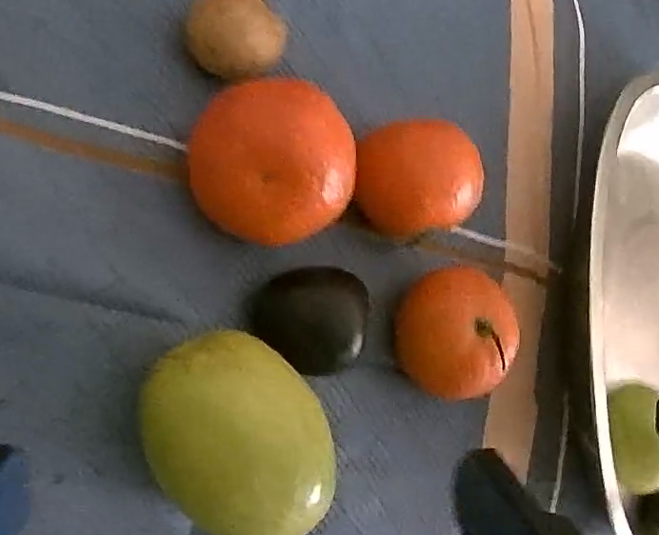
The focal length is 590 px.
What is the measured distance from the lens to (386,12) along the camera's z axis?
18.3 centimetres

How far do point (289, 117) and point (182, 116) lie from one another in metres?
0.035

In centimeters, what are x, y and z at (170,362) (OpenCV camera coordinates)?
(-3.2, 1.9, 11.5)

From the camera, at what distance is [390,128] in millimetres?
154

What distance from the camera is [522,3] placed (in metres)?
0.219

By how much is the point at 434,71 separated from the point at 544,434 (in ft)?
0.435

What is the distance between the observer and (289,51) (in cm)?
16.3

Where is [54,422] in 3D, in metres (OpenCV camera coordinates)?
(-0.062, 0.035, 0.120)

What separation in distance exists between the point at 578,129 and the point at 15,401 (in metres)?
0.226

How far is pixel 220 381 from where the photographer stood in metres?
0.111

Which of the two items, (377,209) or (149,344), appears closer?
(149,344)

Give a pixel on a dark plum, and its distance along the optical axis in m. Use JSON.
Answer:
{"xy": [310, 319], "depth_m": 0.139}

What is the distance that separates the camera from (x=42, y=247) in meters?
0.124

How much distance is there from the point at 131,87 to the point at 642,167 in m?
0.235

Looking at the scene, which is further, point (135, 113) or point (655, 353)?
point (655, 353)

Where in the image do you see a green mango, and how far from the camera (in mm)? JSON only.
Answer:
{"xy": [236, 441], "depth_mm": 110}

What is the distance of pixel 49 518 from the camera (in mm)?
115

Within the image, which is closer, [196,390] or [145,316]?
[196,390]

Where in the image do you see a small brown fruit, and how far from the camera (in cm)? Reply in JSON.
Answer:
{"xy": [236, 31], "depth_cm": 13.6}

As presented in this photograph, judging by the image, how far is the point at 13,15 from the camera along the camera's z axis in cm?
12.5
